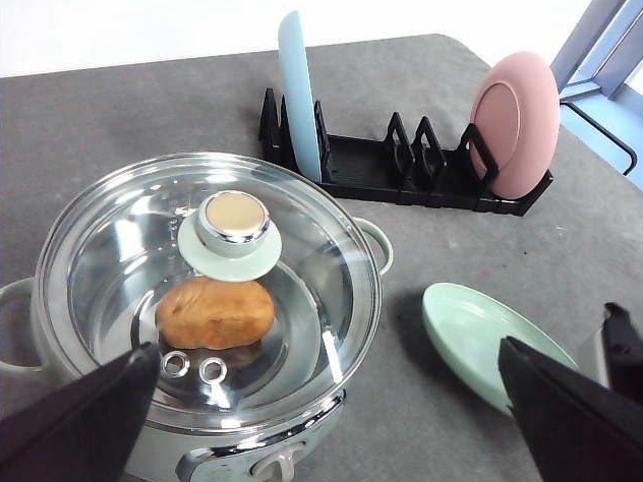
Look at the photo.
> If you stretched a string from the surface at column 346, row 64 straight to the surface at column 386, row 440, how long would it be?
A string stretched from the surface at column 346, row 64 to the surface at column 386, row 440 would measure 68.8 centimetres.
> Depth reading at the surface at column 346, row 64?
The distance between the lens and the surface at column 346, row 64 is 88.0 centimetres.
> What's the z-distance of the surface at column 127, row 204 from the camera?
The surface at column 127, row 204 lies at roughly 38.1 centimetres from the camera.
